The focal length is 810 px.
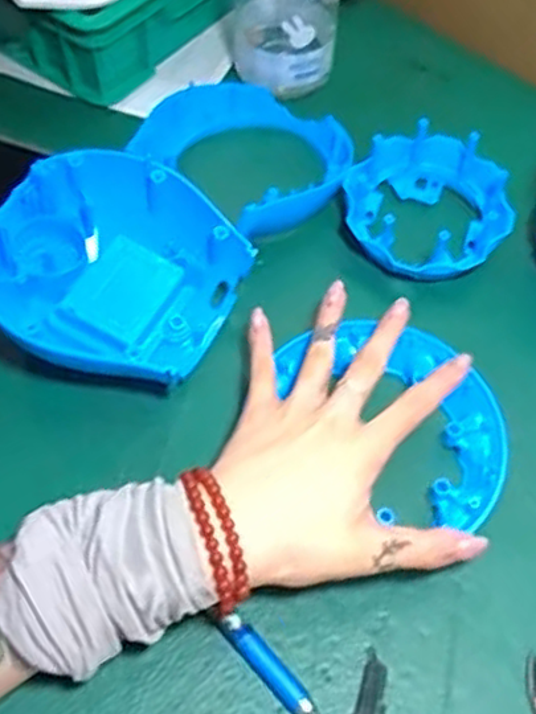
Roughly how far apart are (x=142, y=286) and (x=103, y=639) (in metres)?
0.20

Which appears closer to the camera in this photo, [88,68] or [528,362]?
[528,362]

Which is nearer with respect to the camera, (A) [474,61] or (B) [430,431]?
(B) [430,431]

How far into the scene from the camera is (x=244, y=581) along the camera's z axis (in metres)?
0.36

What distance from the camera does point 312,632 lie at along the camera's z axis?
403 millimetres

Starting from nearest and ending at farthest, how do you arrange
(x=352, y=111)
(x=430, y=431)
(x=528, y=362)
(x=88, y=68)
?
(x=430, y=431) → (x=528, y=362) → (x=88, y=68) → (x=352, y=111)

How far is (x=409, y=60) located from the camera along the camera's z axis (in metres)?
0.64

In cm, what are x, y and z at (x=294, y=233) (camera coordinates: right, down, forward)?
(1.8, -8.4, 53.9)

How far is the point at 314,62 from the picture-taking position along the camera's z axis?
0.58 m

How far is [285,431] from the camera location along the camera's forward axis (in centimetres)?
39.5

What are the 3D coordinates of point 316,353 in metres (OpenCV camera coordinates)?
(0.026, -0.002, 0.431)

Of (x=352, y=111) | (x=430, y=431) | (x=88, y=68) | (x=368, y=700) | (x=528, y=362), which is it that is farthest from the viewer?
(x=352, y=111)

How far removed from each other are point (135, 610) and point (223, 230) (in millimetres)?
214

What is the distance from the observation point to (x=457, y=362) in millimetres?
434

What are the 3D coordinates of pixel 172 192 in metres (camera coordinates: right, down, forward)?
(-0.058, -0.100, 0.487)

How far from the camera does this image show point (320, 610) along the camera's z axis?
0.41m

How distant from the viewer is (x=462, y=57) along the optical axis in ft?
2.08

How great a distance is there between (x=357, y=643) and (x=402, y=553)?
5.5 centimetres

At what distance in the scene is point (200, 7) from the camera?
617mm

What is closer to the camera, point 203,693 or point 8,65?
point 203,693

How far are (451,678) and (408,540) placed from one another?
6.9cm

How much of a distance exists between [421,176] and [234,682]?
0.34 meters

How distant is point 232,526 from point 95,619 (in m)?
0.06
